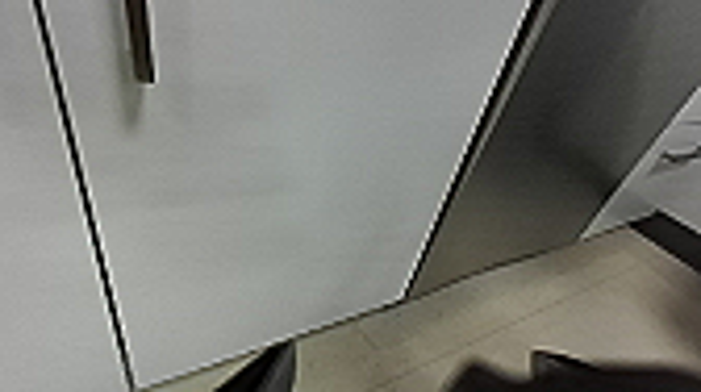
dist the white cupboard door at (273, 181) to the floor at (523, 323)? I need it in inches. Around 30.4 in.
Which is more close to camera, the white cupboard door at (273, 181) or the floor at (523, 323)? It's the white cupboard door.
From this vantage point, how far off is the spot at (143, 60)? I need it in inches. Around 10.5 in.
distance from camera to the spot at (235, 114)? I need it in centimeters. The spot at (235, 114) sits about 36.2 cm away.
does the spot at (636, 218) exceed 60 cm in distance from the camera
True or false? true
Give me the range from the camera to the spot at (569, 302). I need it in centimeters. Looks like 100.8 cm.
